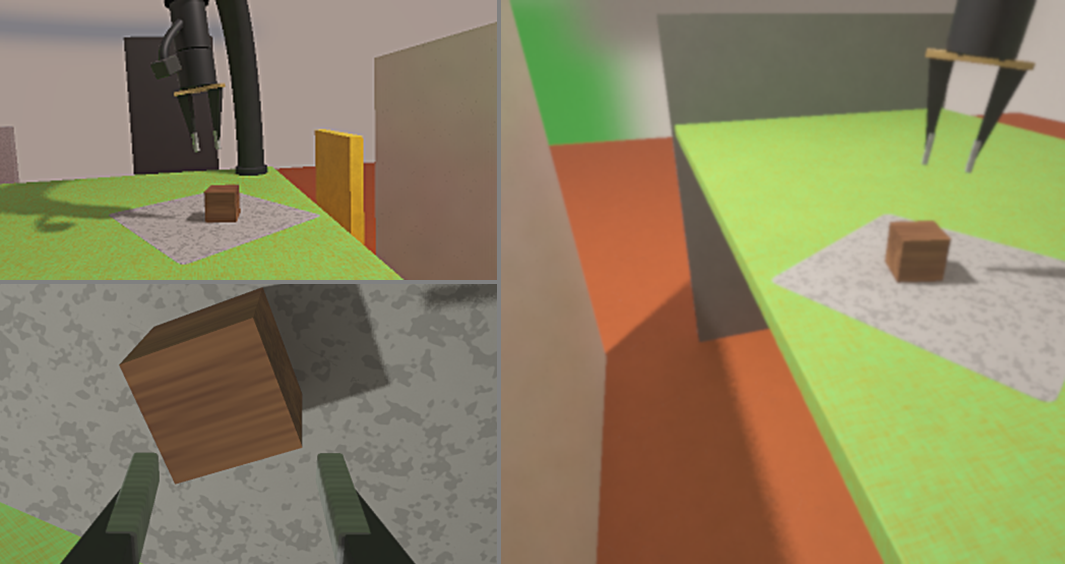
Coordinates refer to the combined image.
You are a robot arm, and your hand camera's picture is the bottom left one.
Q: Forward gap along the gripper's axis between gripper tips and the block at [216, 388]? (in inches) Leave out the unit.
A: 2.6
